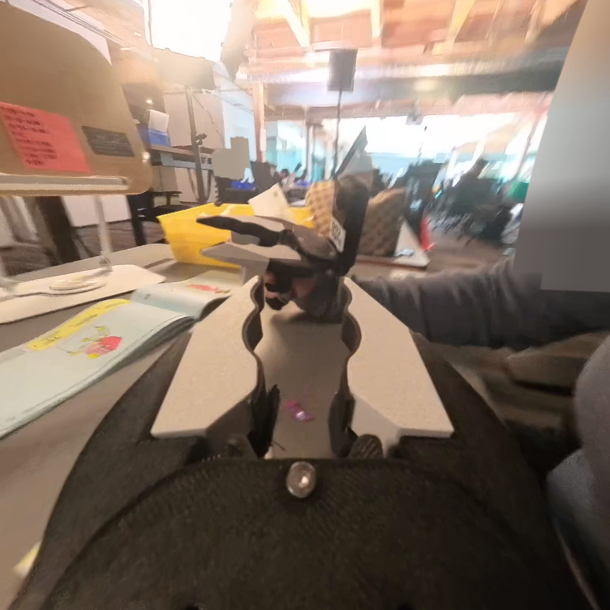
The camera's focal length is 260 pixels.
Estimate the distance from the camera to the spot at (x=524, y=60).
The camera's distance to the spot at (x=524, y=60) comes out to 4.07 meters.
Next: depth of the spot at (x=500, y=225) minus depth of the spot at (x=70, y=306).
From the camera, the spot at (x=500, y=225) is more distant than the spot at (x=70, y=306) by 3.64 meters.
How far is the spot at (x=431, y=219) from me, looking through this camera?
The photo places the spot at (x=431, y=219) at a depth of 4.74 meters.
